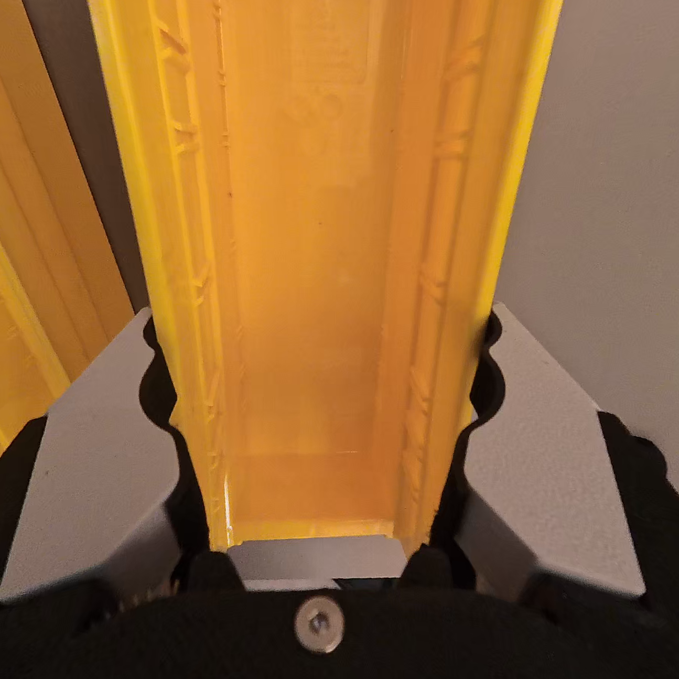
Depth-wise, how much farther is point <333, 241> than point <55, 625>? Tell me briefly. Something like 15.4 cm.
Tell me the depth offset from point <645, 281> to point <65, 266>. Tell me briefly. -10.2 cm, approximately.
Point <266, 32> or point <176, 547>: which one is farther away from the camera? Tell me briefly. The more distant is point <266, 32>.
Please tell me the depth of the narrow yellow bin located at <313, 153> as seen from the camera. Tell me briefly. Around 19.0 cm.
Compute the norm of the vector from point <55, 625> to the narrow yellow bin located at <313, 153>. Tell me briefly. They're about 18.4 cm apart.
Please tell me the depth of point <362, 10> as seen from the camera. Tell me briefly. Point <362, 10> sits about 16.7 cm away.
